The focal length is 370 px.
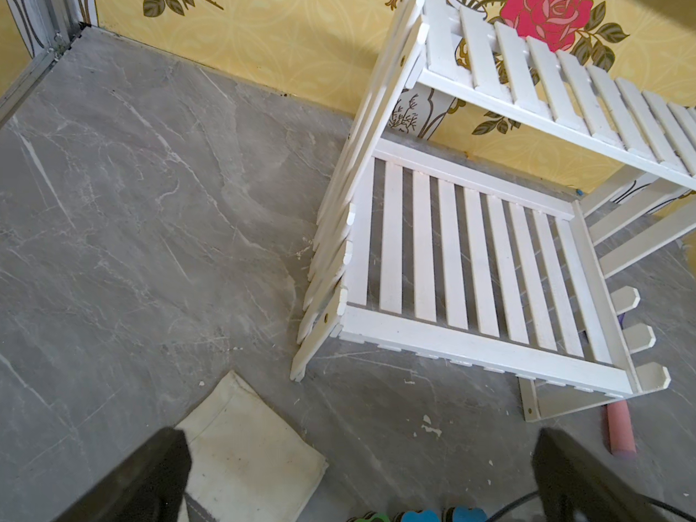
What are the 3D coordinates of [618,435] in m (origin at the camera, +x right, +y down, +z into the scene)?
(0.333, 0.199, 0.458)

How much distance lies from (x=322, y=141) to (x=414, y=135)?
0.657 ft

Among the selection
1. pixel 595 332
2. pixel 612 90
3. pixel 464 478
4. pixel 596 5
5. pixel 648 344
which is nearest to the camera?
pixel 612 90

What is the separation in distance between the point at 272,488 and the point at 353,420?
3.78 inches

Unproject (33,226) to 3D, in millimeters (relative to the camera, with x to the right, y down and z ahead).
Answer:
(-316, -33, 377)

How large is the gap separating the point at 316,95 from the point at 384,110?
415mm

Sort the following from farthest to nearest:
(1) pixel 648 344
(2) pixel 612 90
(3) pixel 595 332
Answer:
(3) pixel 595 332 > (1) pixel 648 344 > (2) pixel 612 90

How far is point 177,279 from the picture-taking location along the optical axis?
0.40m

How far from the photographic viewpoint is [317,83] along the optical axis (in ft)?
1.96

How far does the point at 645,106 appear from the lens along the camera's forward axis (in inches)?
11.67

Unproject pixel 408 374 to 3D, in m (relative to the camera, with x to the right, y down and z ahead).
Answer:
(0.070, 0.121, 0.429)

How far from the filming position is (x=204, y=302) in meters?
0.39

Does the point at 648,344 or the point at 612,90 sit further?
the point at 648,344

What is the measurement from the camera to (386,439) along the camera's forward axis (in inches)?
15.31

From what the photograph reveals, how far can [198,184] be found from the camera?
45.9 centimetres

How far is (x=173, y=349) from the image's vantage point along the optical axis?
36.6 cm

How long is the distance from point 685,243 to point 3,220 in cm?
117.2

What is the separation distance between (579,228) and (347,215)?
0.30 meters

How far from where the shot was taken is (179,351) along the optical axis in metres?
0.36

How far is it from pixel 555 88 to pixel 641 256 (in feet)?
0.65

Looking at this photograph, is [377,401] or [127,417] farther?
[377,401]

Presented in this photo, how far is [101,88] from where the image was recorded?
0.48 metres

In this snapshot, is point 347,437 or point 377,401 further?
point 377,401
